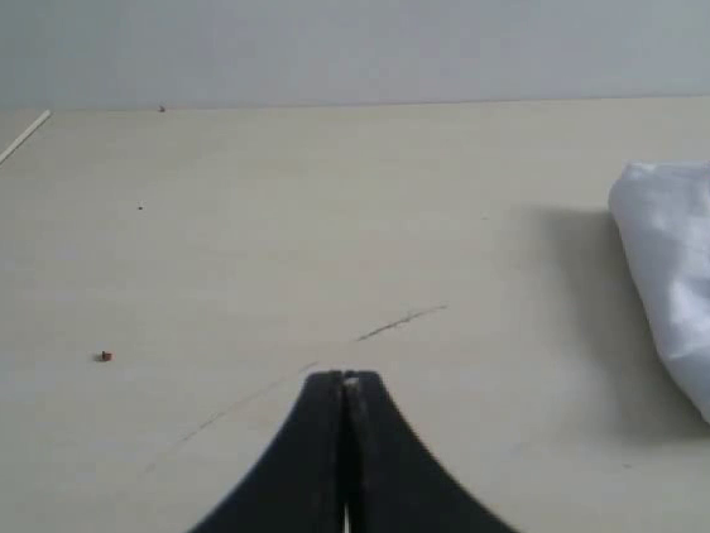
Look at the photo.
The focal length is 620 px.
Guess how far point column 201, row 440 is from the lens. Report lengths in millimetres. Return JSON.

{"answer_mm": 320}

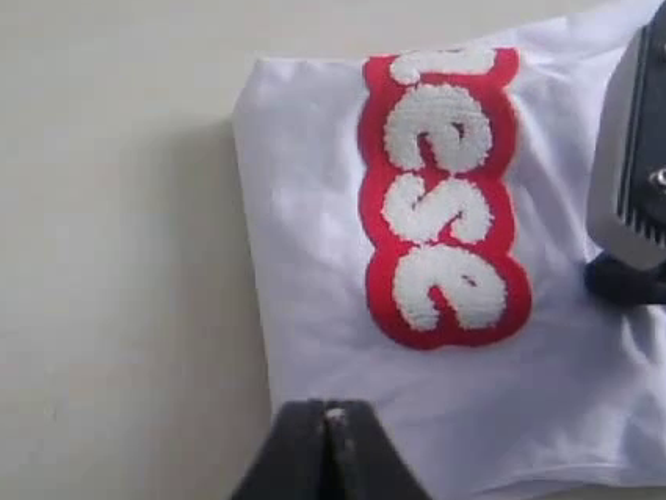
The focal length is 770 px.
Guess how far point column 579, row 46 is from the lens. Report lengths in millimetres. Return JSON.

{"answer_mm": 392}

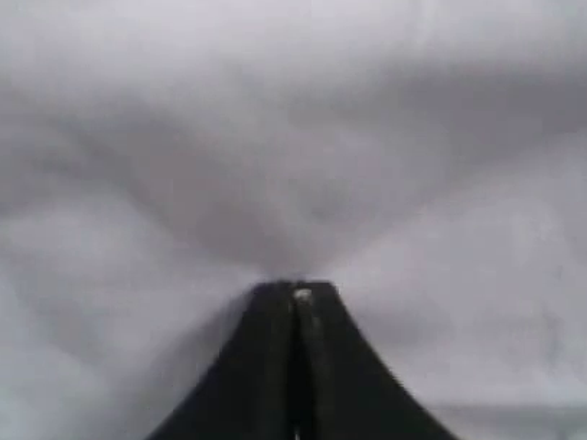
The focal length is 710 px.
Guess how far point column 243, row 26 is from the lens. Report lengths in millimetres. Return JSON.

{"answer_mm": 103}

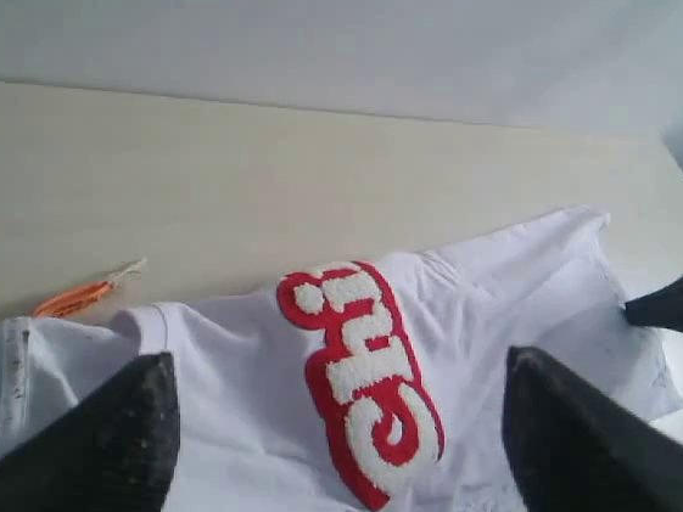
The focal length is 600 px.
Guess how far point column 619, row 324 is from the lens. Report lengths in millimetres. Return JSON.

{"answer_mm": 638}

